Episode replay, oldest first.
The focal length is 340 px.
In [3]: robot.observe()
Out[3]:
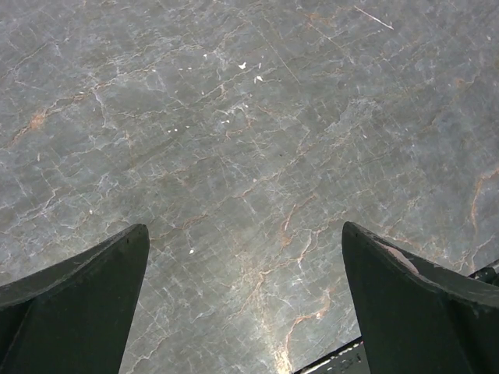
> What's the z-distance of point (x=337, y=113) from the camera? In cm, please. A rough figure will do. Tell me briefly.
The depth is 44 centimeters.
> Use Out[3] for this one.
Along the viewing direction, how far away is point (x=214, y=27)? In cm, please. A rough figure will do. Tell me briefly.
41 centimeters from the camera.
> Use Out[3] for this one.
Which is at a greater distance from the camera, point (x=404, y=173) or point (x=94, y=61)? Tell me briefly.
Point (x=404, y=173) is deeper.
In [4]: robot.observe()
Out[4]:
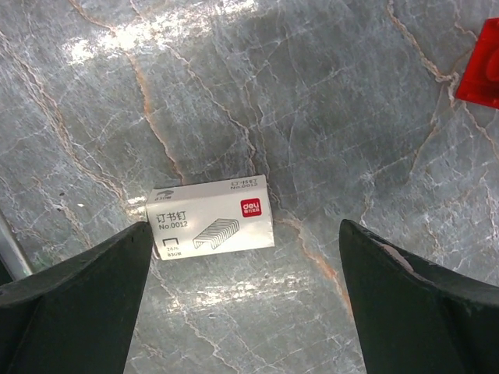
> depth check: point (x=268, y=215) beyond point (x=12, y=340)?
Yes
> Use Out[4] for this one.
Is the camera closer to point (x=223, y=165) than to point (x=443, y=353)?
No
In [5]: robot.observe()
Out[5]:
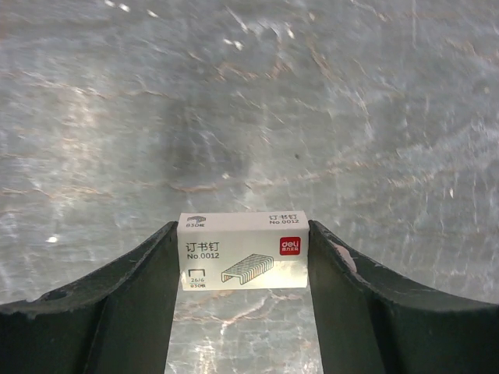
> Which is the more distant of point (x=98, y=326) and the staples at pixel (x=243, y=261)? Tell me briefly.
The staples at pixel (x=243, y=261) is farther.
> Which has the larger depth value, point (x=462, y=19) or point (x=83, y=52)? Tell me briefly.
Farther: point (x=462, y=19)
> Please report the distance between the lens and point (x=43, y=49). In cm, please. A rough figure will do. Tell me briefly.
17 centimeters.
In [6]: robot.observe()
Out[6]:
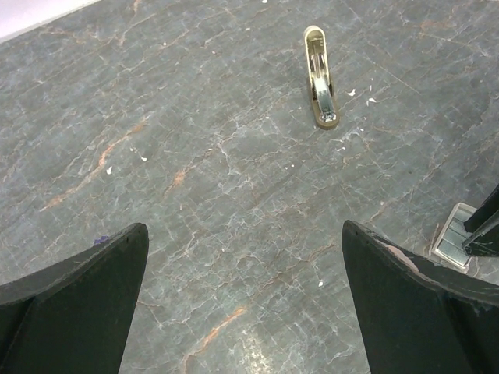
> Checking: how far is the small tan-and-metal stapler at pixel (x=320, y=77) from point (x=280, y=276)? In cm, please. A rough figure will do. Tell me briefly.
Close to 23 centimeters.
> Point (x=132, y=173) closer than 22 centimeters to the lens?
No
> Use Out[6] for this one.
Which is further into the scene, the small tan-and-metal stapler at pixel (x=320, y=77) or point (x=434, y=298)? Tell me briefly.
The small tan-and-metal stapler at pixel (x=320, y=77), it's more distant.
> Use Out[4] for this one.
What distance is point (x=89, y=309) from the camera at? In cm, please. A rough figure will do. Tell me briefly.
About 9 centimeters.
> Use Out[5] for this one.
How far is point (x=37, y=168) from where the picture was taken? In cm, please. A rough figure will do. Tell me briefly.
Close to 18 centimeters.
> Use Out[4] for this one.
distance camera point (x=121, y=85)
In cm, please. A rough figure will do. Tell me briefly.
It's 14 centimeters away.
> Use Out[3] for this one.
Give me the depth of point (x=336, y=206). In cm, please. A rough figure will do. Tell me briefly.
It's 41 centimeters away.
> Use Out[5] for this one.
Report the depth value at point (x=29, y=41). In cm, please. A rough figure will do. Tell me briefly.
The camera is 16 centimeters from point (x=29, y=41).
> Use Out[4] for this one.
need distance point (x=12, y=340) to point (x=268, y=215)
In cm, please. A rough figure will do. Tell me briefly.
Looks like 10 centimeters.
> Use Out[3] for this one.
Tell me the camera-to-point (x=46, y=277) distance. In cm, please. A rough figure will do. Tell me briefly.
Depth: 9 centimeters.
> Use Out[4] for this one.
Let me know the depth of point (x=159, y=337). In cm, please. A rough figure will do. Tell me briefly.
Close to 20 centimeters.
